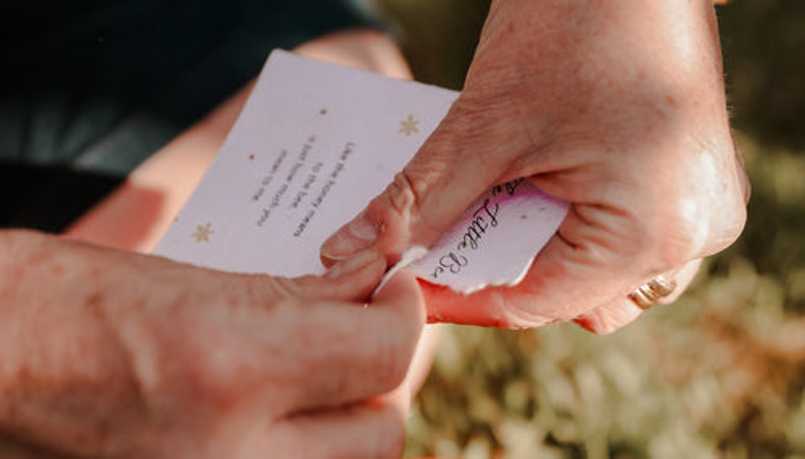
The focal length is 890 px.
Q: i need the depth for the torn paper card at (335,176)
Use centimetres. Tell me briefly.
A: I'd estimate 23.0cm.
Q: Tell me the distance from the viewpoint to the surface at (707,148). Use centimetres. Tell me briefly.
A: The depth is 20.4cm.
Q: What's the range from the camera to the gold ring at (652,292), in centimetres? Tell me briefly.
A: About 24.4cm from the camera.
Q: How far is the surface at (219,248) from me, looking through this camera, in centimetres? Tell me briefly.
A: It's about 22.3cm away.
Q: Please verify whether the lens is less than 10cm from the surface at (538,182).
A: No
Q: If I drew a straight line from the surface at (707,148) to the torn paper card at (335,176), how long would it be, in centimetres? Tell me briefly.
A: roughly 9.1cm
